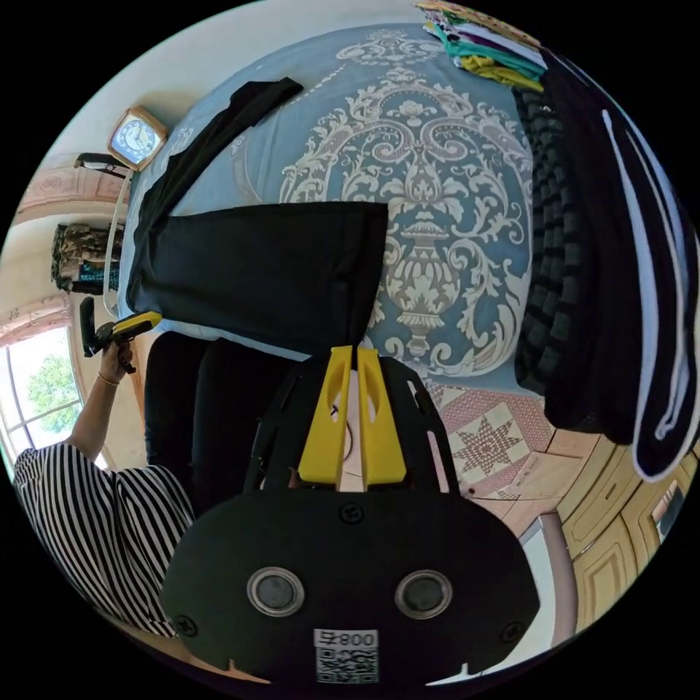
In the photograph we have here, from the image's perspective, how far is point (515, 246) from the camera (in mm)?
131

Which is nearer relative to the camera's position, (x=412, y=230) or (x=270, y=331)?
(x=412, y=230)

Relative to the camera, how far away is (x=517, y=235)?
0.422 ft

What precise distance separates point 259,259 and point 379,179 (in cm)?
16.4

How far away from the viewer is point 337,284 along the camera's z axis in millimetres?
190

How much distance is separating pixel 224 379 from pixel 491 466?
92.8 cm

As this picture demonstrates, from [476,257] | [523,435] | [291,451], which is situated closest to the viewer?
[291,451]

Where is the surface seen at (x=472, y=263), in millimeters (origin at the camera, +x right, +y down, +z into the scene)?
(105, -80, 149)

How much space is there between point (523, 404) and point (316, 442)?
0.80m

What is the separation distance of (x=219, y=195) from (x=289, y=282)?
24.7 centimetres

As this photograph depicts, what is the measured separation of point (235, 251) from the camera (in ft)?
0.75

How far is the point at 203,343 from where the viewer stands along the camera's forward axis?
0.32 metres

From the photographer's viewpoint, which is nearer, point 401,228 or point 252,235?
point 401,228

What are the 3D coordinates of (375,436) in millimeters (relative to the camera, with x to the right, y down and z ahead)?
(9, 29, 71)

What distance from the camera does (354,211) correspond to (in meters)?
0.17

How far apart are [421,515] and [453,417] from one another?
72.8 cm

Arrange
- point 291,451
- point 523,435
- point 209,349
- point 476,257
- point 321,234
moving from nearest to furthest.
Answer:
point 291,451 < point 476,257 < point 321,234 < point 209,349 < point 523,435

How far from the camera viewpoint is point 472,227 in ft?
0.46

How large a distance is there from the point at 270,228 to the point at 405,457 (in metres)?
0.26

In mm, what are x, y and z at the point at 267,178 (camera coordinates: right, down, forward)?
(-114, -242, 203)

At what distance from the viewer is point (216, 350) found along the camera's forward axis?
27.1 cm

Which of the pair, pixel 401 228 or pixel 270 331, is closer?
pixel 401 228

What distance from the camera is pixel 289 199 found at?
198 millimetres
